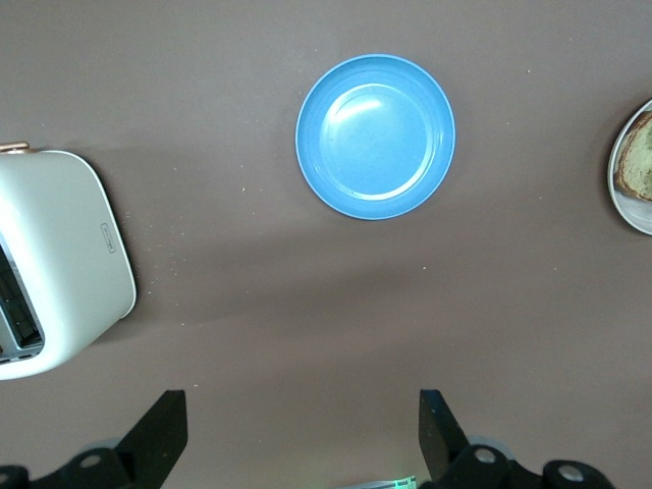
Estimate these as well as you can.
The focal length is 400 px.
Distance from the spot at <264, 401> to the blue plate at pixel <375, 136>? No need to be exact. Don't use digits.
Sixteen inches.
the camera and the blue plate at pixel <375, 136> more than 10 inches apart?
Yes.
Which is nearer to us in this shot, the spot at <264, 401> or the spot at <164, 201>?
The spot at <164, 201>.
What's the distance to the spot at <186, 145> from the camera position? No need to be exact. Don't use digits.
Twenty inches.
distance from camera to the spot at <350, 277>? No need to be exact. Don't use digits.
Twenty-two inches.
How far is the spot at <350, 277> from the spot at <164, 201>? No need to be exact. Don't use digits.
Eleven inches.
Distance, the spot at <186, 145> to the spot at <525, 219>? No need to be exact. Don't use digits.
Eighteen inches.
